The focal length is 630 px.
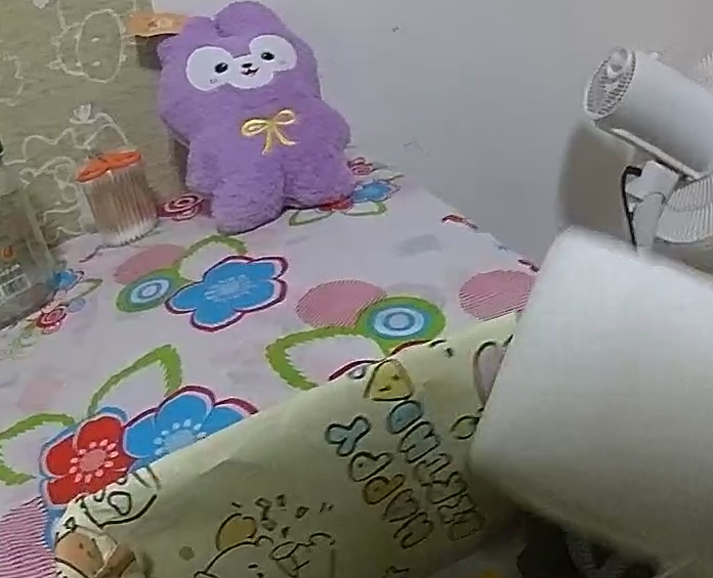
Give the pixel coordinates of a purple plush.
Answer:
(257,113)

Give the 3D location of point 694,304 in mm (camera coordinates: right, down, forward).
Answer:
(79, -1, 135)

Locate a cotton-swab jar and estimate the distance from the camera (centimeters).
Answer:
(119, 194), 51.3 centimeters

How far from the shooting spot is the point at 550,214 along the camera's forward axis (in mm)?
813

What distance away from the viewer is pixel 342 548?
6.49 inches

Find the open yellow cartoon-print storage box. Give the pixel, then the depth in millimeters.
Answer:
(226, 532), 148 millimeters

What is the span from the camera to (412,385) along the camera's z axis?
15.9cm

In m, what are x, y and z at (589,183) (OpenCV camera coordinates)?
(0.305, -0.157, 0.813)

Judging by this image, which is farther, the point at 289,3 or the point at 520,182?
the point at 520,182

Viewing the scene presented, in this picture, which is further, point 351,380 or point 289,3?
point 289,3

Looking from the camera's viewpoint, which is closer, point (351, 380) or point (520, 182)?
point (351, 380)

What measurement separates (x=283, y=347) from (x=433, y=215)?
18.1cm

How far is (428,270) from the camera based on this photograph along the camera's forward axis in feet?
1.32

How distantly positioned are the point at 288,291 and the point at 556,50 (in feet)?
1.65

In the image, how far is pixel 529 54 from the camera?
2.284 feet

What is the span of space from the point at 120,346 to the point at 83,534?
0.897 feet

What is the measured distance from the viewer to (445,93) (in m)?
0.68

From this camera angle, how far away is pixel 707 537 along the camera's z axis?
0.12 meters

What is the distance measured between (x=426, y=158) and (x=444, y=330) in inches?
16.18

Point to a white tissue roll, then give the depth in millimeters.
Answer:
(657,409), 125 millimeters

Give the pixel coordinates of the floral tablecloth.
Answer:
[21, 389]

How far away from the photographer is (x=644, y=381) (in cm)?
12.9
